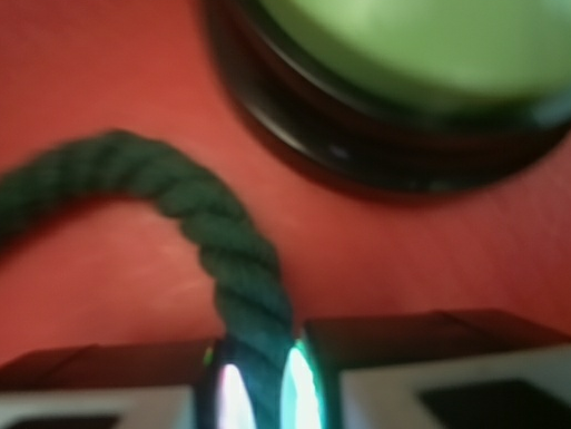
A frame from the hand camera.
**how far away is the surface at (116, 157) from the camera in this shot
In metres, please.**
0.077 m

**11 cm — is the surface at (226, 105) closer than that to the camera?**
Yep

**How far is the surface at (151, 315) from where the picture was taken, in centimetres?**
7.7 cm

